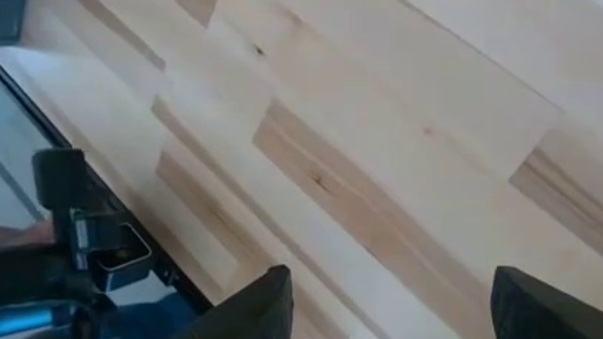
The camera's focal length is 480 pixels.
distant one of the spot at <410, 44>, the spot at <177, 283>:
The spot at <177, 283>.
distant one of the spot at <86, 11>, the spot at <274, 238>:
The spot at <86, 11>.
distant one of the spot at <356, 229>, the spot at <177, 80>:
The spot at <177, 80>.
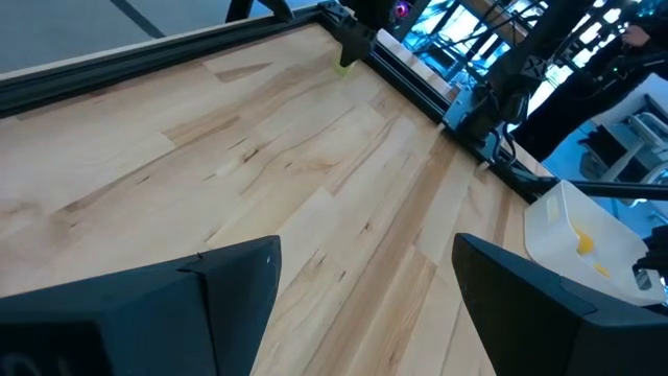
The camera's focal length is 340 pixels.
distant one of the spot at <313, 198>, the spot at <412, 175>:
The spot at <412, 175>.
distant one of the spot at <596, 185>, the spot at <550, 344>:
The spot at <596, 185>.
distant one of the spot at <52, 195>, the spot at <332, 209>:
The spot at <332, 209>.
